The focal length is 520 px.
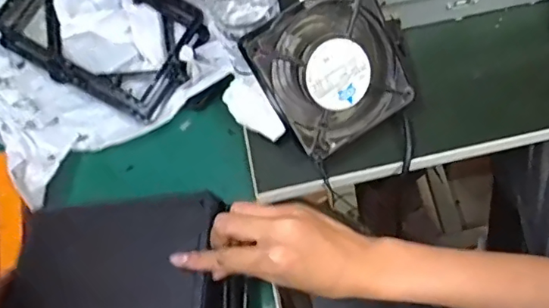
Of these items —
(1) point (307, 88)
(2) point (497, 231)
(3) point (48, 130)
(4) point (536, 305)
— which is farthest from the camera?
(2) point (497, 231)

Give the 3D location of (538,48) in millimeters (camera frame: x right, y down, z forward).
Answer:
(277, -112, 516)

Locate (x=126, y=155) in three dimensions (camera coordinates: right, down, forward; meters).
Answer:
(-0.140, 0.005, 0.558)

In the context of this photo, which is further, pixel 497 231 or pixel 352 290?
pixel 497 231

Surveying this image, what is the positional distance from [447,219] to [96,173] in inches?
30.09

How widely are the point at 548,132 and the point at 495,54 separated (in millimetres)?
112

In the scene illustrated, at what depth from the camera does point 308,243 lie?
37.9cm

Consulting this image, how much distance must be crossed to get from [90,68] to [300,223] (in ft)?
1.041

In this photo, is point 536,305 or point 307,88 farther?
point 307,88

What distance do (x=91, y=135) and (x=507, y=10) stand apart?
1.470ft

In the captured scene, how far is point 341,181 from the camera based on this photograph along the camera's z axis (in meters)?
0.495

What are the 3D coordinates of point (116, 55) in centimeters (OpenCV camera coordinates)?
(-15.4, -9.7, 59.7)

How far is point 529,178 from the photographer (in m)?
0.600

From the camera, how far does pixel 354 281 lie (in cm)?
38.2

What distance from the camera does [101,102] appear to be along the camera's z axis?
58.2 cm

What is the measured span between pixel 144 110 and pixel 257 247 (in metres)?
0.235

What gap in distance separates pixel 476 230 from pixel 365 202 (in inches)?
10.59

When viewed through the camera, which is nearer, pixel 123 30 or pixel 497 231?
pixel 123 30

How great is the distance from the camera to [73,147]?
0.564m

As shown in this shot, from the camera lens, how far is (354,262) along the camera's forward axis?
38.3 centimetres

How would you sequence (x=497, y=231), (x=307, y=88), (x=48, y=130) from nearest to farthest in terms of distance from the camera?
(x=307, y=88) < (x=48, y=130) < (x=497, y=231)

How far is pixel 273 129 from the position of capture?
0.515 metres

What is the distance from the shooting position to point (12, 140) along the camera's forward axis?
0.552 meters
